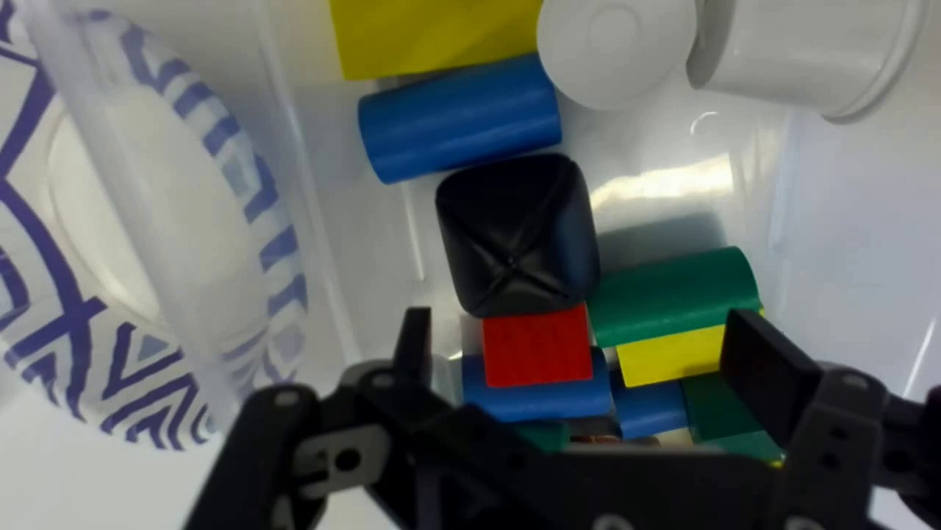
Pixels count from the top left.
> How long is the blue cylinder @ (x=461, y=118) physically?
5.9 cm
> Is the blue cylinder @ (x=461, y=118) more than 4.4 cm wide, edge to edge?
nope
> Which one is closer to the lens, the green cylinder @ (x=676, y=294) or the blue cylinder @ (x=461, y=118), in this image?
the blue cylinder
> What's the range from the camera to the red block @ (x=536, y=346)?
20.7 cm
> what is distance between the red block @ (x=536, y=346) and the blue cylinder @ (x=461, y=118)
9.2 cm
